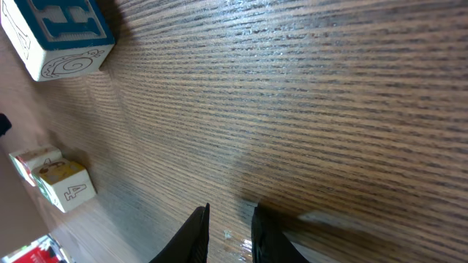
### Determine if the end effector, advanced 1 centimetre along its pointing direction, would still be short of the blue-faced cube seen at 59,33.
Yes.

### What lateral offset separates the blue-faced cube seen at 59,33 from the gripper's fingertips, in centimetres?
Close to 6.8 centimetres left.

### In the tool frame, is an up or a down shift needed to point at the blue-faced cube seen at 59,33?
The gripper should go up.

